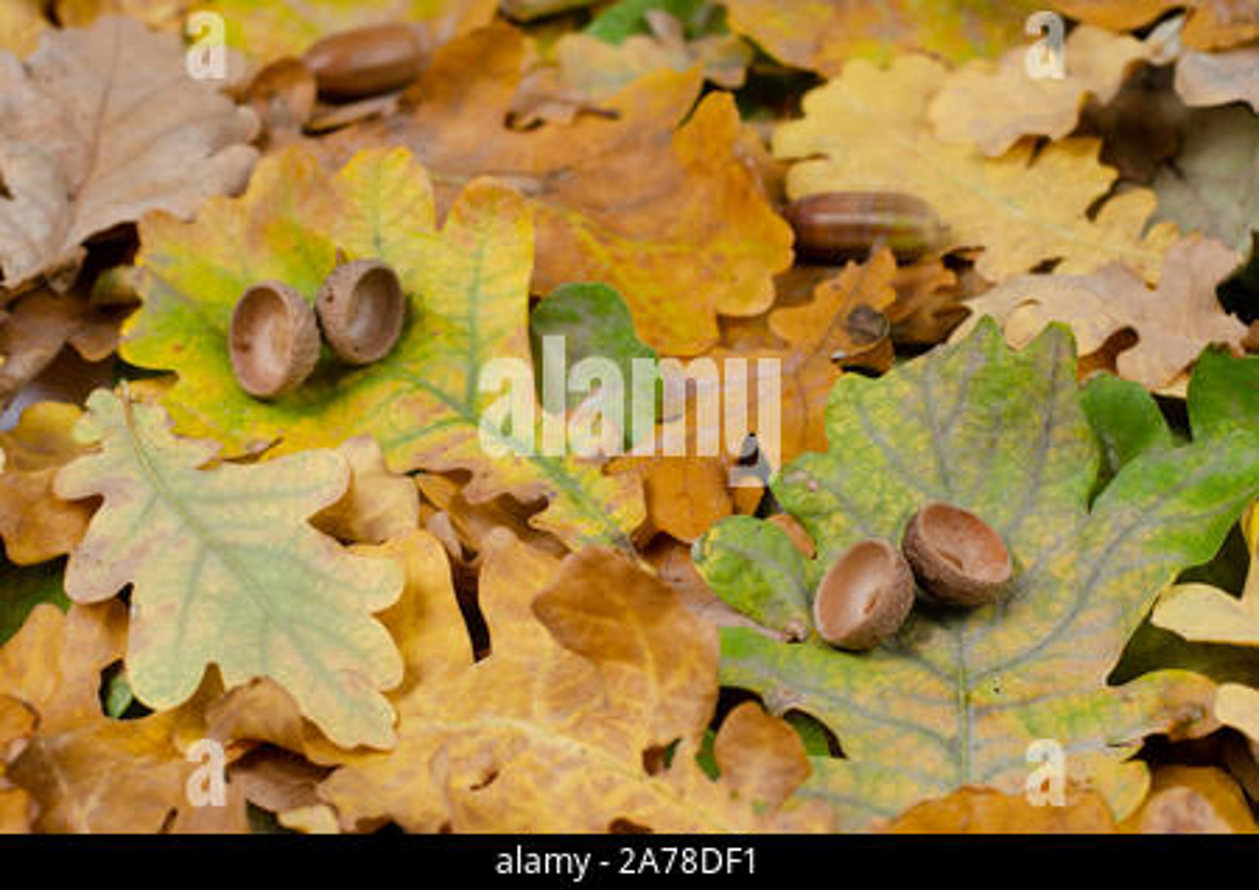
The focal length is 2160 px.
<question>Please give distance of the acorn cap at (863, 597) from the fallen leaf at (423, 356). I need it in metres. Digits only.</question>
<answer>0.096</answer>
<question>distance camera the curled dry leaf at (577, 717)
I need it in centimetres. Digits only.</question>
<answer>32.1</answer>
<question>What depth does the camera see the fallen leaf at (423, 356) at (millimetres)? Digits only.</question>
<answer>384</answer>
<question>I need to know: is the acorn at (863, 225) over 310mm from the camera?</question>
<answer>Yep</answer>
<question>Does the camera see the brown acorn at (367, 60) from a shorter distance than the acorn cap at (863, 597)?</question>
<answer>Nope</answer>
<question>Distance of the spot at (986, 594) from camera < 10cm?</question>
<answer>Nope</answer>
